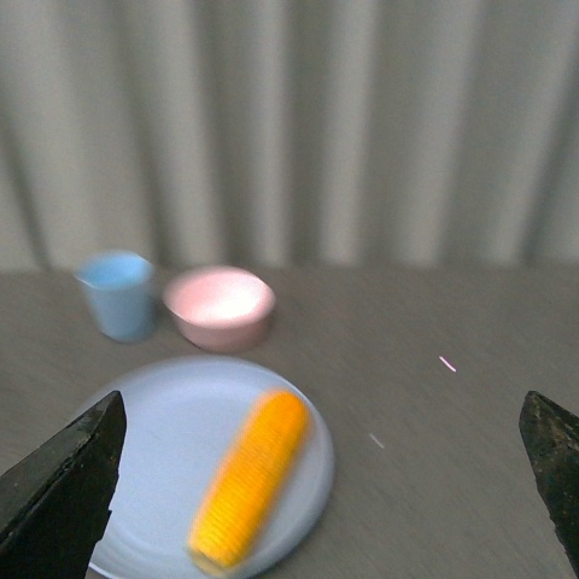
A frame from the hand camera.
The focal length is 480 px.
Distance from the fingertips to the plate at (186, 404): 39.3 cm.
